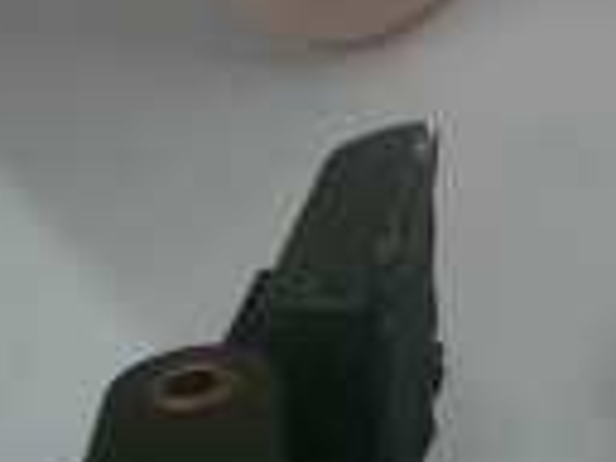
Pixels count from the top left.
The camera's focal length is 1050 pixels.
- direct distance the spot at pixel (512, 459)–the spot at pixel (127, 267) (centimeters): 6.6
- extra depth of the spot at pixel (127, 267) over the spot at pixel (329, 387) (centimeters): 8.7
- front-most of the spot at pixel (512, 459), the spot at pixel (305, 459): spot at pixel (305, 459)
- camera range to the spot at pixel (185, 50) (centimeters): 17.8
